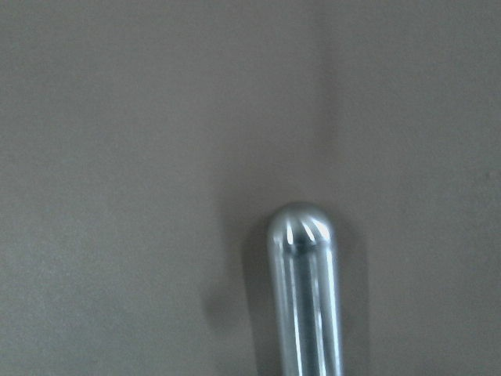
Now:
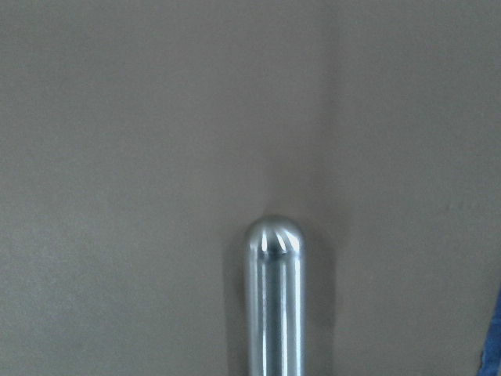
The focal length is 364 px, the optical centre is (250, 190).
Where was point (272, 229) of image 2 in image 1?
[297, 218]
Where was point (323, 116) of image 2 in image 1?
[343, 84]
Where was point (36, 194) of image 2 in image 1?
[26, 204]
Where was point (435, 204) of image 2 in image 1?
[474, 172]
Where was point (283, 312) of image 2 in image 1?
[317, 308]
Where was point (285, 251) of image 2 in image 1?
[314, 242]
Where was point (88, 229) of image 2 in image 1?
[88, 237]
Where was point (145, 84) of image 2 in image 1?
[136, 67]
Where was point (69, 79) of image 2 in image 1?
[47, 69]
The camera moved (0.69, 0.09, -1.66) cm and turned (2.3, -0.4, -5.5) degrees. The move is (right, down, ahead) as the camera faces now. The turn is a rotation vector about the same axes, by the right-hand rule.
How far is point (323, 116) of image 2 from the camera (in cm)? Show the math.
Match in image 1: (343, 84)
Lens distortion: small
Corrected for the turn = (343, 84) rotated by (-2.3, 0.4, 5.5) degrees = (354, 109)
Shift in x = 354 - 323 = 31 px
Pixels from centre = 354 - 250 = 104 px
Depth = (focal length * move right - pixels from centre * move ahead) / shift = (364 * 0.69 - 104 * (-1.66)) / 31 = (251.16 - (-172.64)) / 31 = 423.8 / 31 = 13.7 cm
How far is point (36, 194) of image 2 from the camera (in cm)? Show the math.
Match in image 1: (26, 204)
Lens distortion: small
Corrected for the turn = (26, 204) rotated by (-2.3, 0.4, 5.5) degrees = (28, 197)
Shift in x = 28 - 36 = -8 px, too small to triangulate
Depth ~ 15.5 cm
